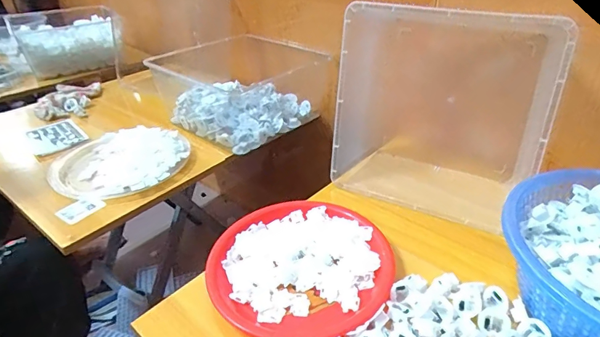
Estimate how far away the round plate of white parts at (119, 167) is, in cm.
73.6
